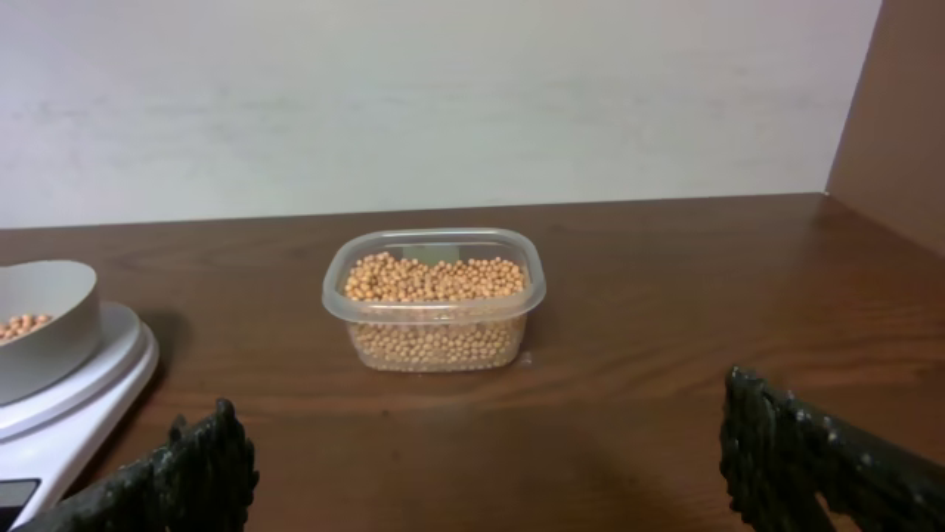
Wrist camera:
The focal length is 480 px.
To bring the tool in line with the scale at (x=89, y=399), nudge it left.
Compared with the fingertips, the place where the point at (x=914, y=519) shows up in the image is lower.
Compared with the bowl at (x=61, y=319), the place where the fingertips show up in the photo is lower.
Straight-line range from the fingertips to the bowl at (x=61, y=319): 32.5 cm.
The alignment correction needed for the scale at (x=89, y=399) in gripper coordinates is 25.5 cm to the left and 14.4 cm down.
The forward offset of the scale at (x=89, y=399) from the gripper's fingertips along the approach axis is 17.8 cm.
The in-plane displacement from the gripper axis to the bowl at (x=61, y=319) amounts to 25.6 cm to the left and 8.4 cm down.
